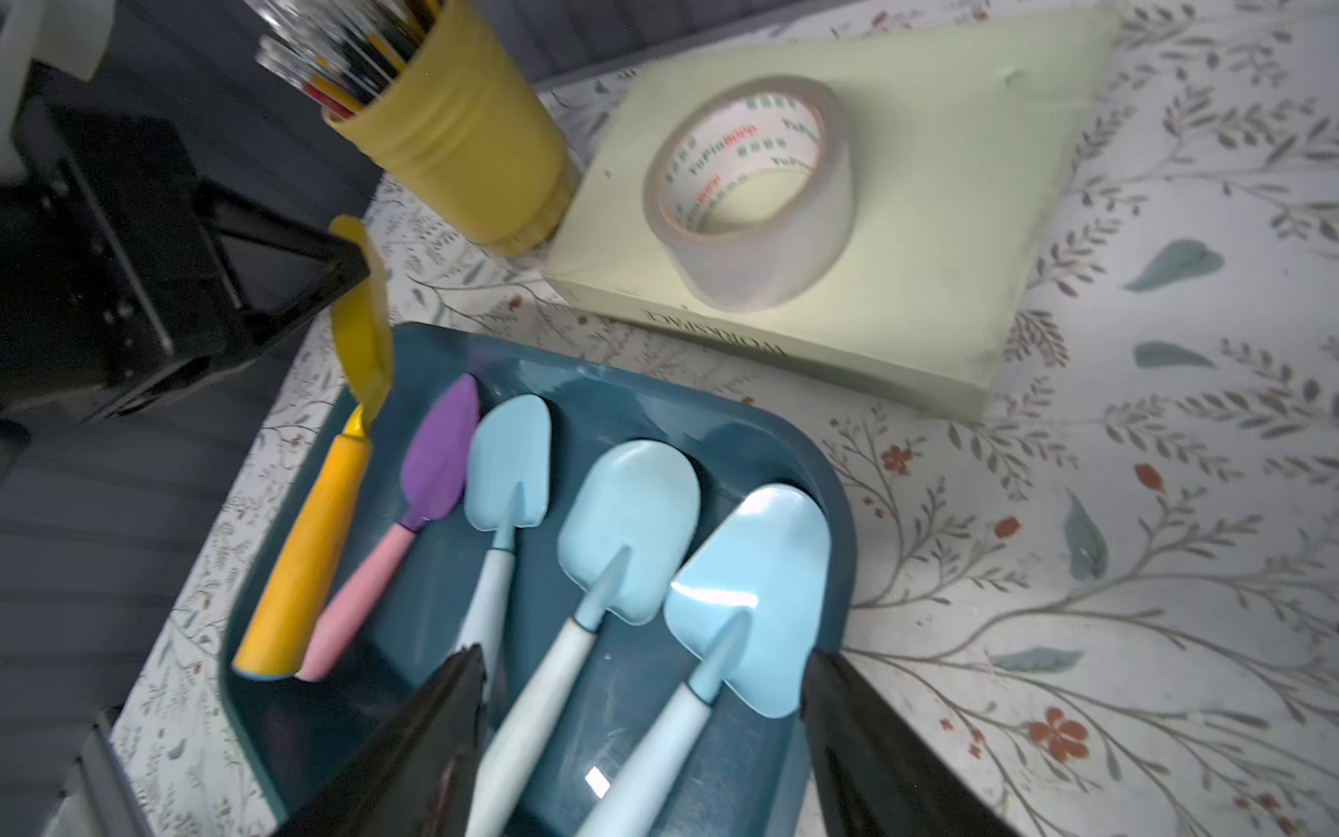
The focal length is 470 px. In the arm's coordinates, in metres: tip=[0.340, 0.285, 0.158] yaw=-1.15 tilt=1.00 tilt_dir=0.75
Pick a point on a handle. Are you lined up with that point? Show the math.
Handle: at (685, 719)
Where the gripper would land if lowered straight down: (789, 668)
Error right in the image ≈ -0.046 m
Error up in the image ≈ -0.020 m
Image right, in the arm's axes = (cos(yaw), sin(yaw)) = (cos(-1.15), sin(-1.15)) = (0.408, -0.913)
Image up, in the arm's axes = (-sin(yaw), cos(yaw)) = (0.913, 0.408)
Move = error right × image right + error up × image up = -0.046 × (0.408, -0.913) + (-0.020) × (0.913, 0.408) = (-0.037, 0.034) m
Goal = tip + move = (0.340, 0.285) + (-0.037, 0.034) = (0.303, 0.319) m
Length of the move = √((-0.037)² + 0.034²) = 0.050 m
Lined up (within 0.02 m)? 0.050 ≥ 0.02, so no
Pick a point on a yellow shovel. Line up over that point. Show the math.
Yellow shovel: at (272, 649)
Where the gripper would land if lowered straight down: (789, 668)
Error right in the image ≈ -0.172 m
Error up in the image ≈ 0.003 m
Image right, in the arm's axes = (cos(yaw), sin(yaw)) = (cos(-1.15), sin(-1.15)) = (0.408, -0.913)
Image up, in the arm's axes = (-sin(yaw), cos(yaw)) = (0.913, 0.408)
Move = error right × image right + error up × image up = -0.172 × (0.408, -0.913) + 0.003 × (0.913, 0.408) = (-0.067, 0.158) m
Goal = tip + move = (0.340, 0.285) + (-0.067, 0.158) = (0.273, 0.443) m
Length of the move = √((-0.067)² + 0.158²) = 0.172 m
Lined up before the move (within 0.02 m)? 0.172 ≥ 0.02, so no
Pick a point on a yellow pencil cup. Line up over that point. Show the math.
Yellow pencil cup: at (457, 129)
Where the gripper would land if lowered straight down: (789, 668)
Error right in the image ≈ -0.140 m
Error up in the image ≈ 0.269 m
Image right, in the arm's axes = (cos(yaw), sin(yaw)) = (cos(-1.15), sin(-1.15)) = (0.408, -0.913)
Image up, in the arm's axes = (-sin(yaw), cos(yaw)) = (0.913, 0.408)
Move = error right × image right + error up × image up = -0.140 × (0.408, -0.913) + 0.269 × (0.913, 0.408) = (0.188, 0.238) m
Goal = tip + move = (0.340, 0.285) + (0.188, 0.238) = (0.528, 0.523) m
Length of the move = √(0.188² + 0.238²) = 0.303 m
Lined up before the move (within 0.02 m)? 0.303 ≥ 0.02, so no
